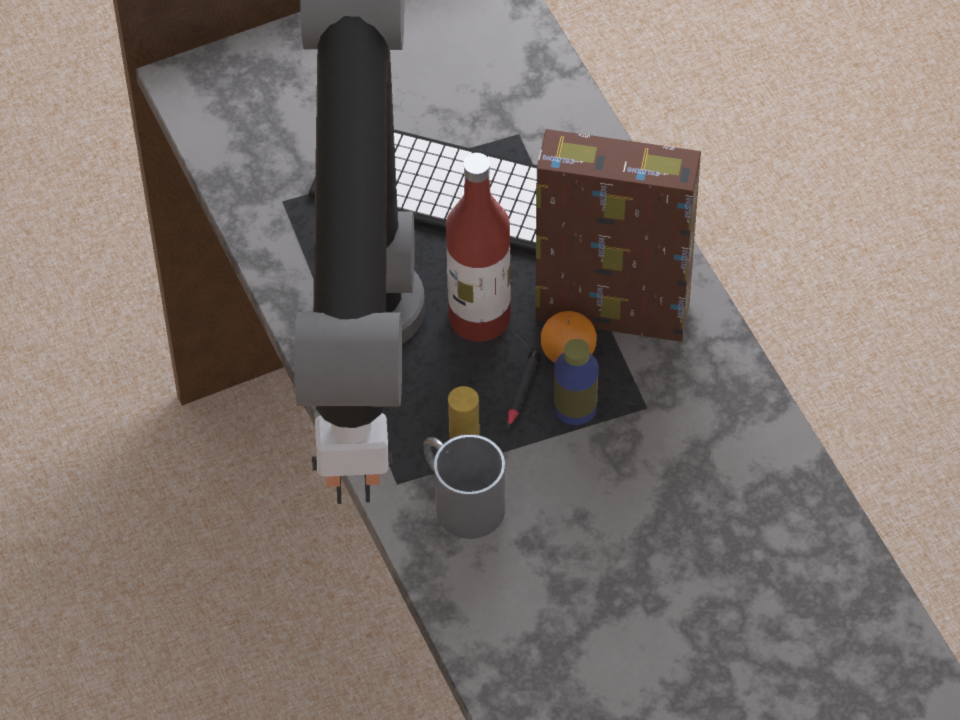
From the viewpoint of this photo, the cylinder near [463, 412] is 363cm away.
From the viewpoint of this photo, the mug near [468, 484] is 366cm away.
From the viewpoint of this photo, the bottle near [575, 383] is 364cm away.
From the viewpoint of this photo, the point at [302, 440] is 464cm away.
